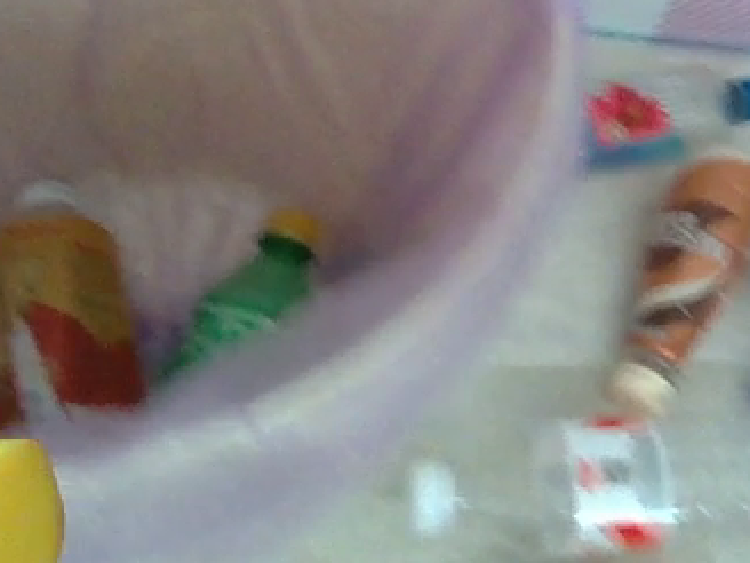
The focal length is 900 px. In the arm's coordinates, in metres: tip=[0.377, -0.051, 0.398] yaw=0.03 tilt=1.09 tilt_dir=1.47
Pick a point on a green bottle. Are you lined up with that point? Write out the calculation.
Green bottle: at (241, 312)
Going straight down, the gripper lands: below the image
Gap right in the image: about -0.046 m
Gap up in the image: about 0.158 m
Image right, in the arm's axes = (cos(yaw), sin(yaw)) = (cos(0.03), sin(0.03)) = (1.000, 0.030)
Image up, in the arm's axes = (-sin(yaw), cos(yaw)) = (-0.030, 1.000)
Move = gap right * image right + gap up * image up = -0.046 * (1.000, 0.030) + 0.158 * (-0.030, 1.000) = (-0.051, 0.157) m
Goal = tip + move = (0.377, -0.051) + (-0.051, 0.157) = (0.326, 0.106) m
Length of the move = sqrt((-0.051)^2 + 0.157^2) = 0.165 m
Lined up (within 0.02 m)? 0.165 >= 0.02, so no
